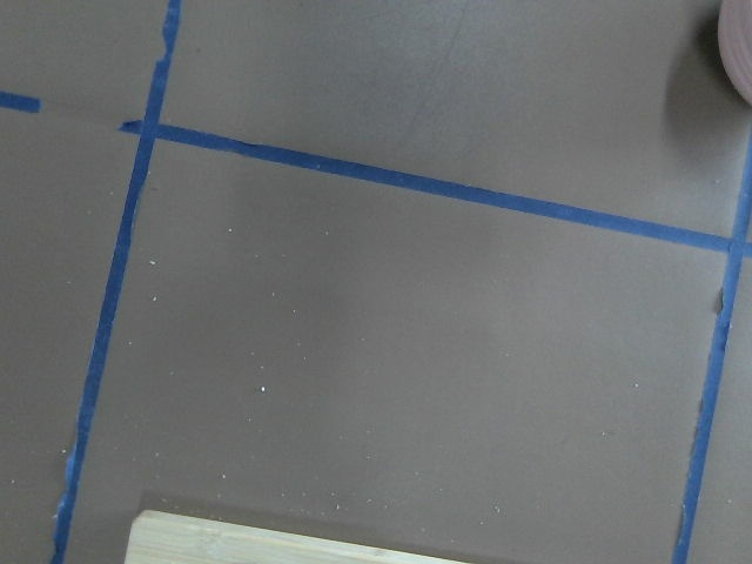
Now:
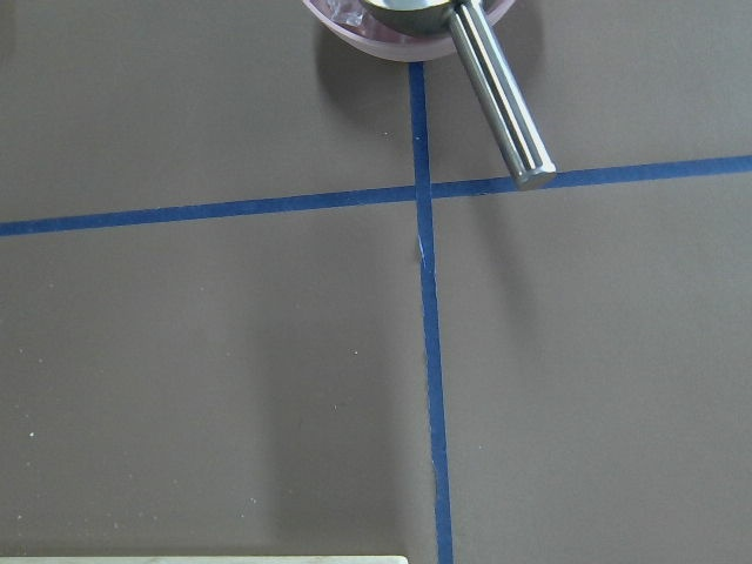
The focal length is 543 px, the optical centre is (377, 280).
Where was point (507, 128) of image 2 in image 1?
out of view
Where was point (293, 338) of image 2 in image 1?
[577, 356]
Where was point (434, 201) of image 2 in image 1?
[745, 259]
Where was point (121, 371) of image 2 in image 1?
[384, 345]
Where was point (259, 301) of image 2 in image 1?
[551, 309]
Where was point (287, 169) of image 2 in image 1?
[612, 186]
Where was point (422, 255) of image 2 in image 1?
[722, 307]
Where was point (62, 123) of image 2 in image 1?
[382, 64]
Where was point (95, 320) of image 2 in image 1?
[368, 283]
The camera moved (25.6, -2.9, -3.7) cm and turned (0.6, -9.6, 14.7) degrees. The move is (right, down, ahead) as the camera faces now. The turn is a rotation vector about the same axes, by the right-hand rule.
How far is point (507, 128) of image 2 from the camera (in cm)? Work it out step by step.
In image 1: out of view, so can't triangulate
Depth by eye ≈ 24.5 cm
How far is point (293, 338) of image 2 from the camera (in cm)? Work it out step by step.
In image 1: (577, 356)
Lens distortion: small
Corrected for the turn = (577, 356) rotated by (-0.6, 9.6, -14.7) degrees = (703, 298)
Shift in x = 703 − 293 = 410 px
Pixels from centre = 703 − 377 = 326 px
Depth = (focal length × move right − pixels from centre × move ahead) / shift = (543 × 25.6 − 326 × (-3.7)) / 410 = (13900.8 − (-1206.2)) / 410 = 15107 / 410 = 36.8 cm
